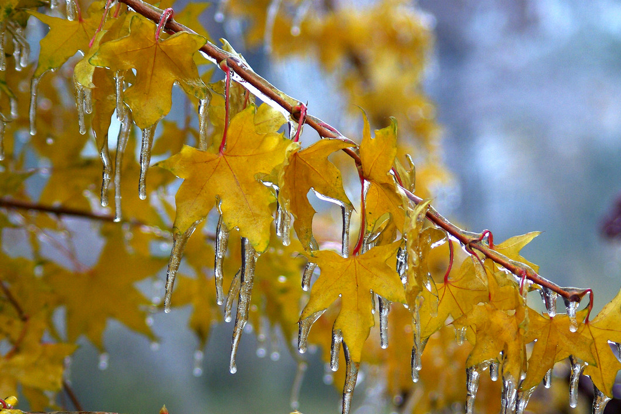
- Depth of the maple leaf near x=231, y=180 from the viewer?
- I'd estimate 33.3 centimeters.
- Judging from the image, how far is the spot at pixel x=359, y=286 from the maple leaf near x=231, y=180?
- About 7.8 centimeters, straight-line.
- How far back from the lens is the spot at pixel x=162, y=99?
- Maybe 32.6 centimeters.
